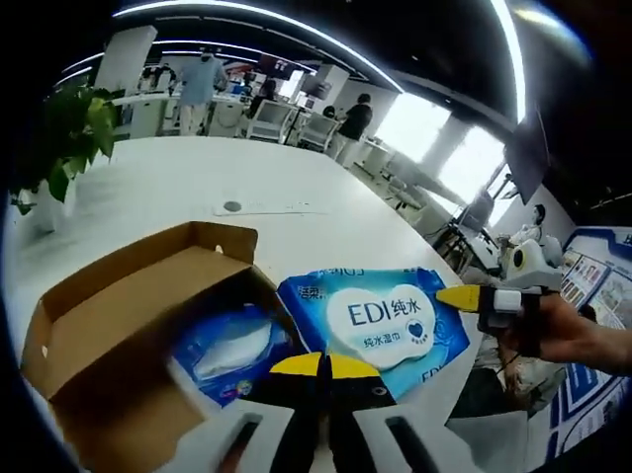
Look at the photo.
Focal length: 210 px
<question>How far are the spot at pixel (337,212) and the spot at pixel (185,368) from each other?
[A] 0.55 m [B] 0.83 m [C] 0.36 m</question>
<answer>A</answer>
<question>How far are the spot at pixel (257,110) and the spot at pixel (366,141) from each other?
[A] 1.59 m [B] 2.48 m</question>
<answer>B</answer>
<question>How far are the spot at pixel (268,102) and the spot at pixel (172,344) from each other?
[A] 2.53 m [B] 4.91 m</question>
<answer>A</answer>
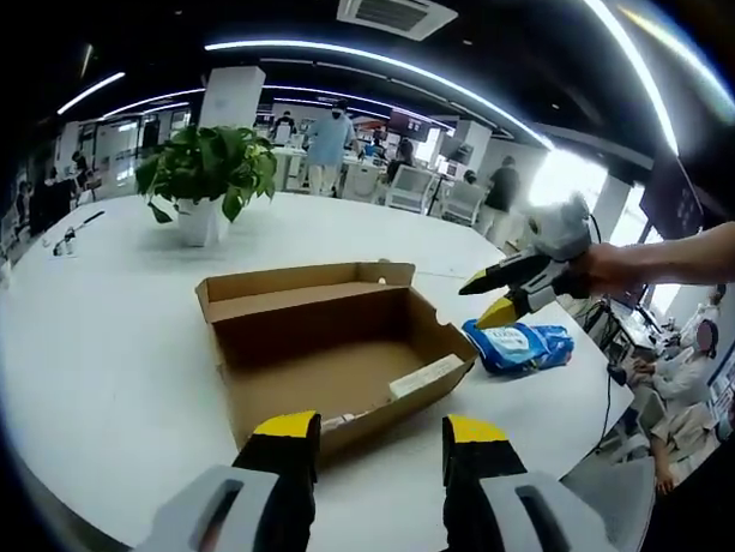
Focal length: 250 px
<question>How far are the spot at pixel (508,334) and the spot at pixel (467,147) from each other?
[A] 2.50 m [B] 5.34 m [C] 3.65 m</question>
<answer>C</answer>
<question>How far are the spot at pixel (393,120) and the spot at pixel (525,167) from each other?
[A] 6.96 m [B] 3.33 m [C] 14.56 m [D] 30.46 m</question>
<answer>B</answer>
<question>How far are the spot at pixel (477,220) and the spot at pixel (246,433) from each other?
[A] 1.86 m [B] 0.94 m [C] 3.68 m [D] 7.28 m</question>
<answer>C</answer>
